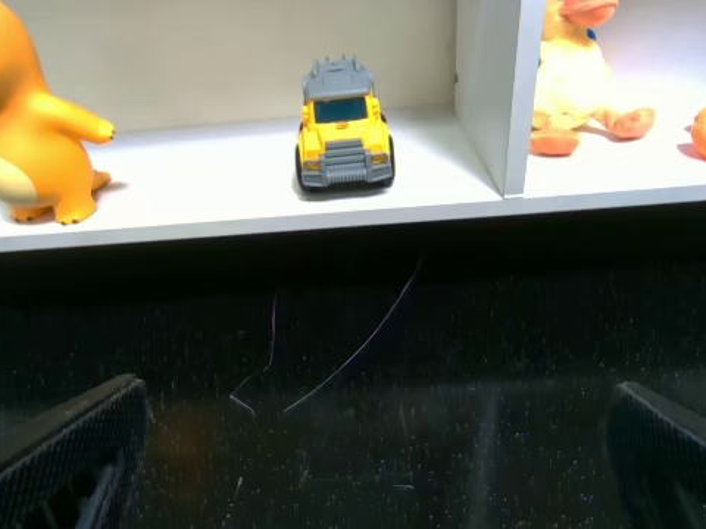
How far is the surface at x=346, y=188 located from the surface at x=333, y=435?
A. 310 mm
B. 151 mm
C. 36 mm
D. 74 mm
B
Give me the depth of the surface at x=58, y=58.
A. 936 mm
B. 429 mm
B
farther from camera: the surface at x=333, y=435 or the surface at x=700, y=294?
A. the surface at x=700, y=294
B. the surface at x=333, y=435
A
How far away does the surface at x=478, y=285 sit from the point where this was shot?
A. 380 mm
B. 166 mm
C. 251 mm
A
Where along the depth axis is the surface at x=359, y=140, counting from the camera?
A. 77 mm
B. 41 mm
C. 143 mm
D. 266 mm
D
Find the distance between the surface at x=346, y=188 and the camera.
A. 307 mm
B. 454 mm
A
